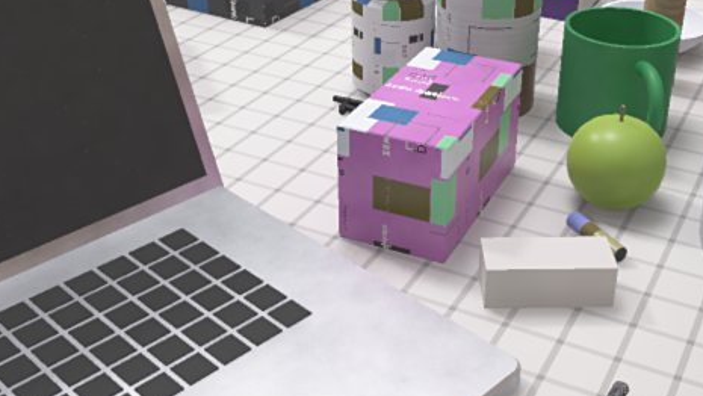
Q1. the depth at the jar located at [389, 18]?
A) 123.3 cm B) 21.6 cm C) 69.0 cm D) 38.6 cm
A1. C)

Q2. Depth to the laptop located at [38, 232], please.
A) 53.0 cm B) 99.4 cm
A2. A)

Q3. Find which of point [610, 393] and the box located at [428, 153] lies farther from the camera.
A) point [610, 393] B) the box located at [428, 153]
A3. B)

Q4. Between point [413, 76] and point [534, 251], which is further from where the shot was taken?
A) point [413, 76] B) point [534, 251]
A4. A)

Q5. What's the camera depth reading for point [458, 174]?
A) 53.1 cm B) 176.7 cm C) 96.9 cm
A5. A)

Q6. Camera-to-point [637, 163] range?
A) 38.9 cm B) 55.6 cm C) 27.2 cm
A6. B)

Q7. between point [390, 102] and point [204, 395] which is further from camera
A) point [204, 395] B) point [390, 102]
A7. B)

